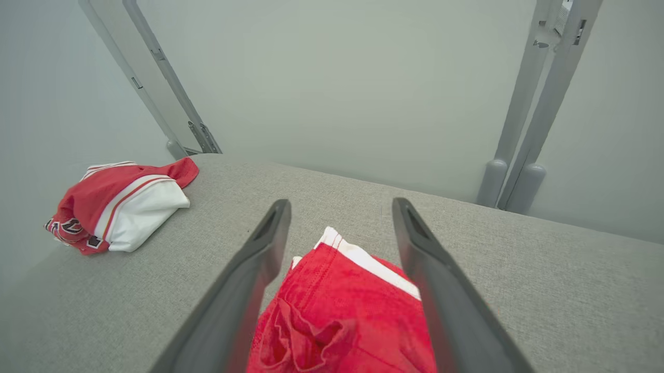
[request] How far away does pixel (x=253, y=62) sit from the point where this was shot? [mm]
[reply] 668 mm
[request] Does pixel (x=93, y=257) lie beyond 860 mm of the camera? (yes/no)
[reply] no
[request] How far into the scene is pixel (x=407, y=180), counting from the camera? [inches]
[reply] 27 in
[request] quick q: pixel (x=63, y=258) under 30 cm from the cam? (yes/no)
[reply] no
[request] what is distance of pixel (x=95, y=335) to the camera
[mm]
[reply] 265 mm
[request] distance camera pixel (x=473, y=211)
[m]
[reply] 0.31 m
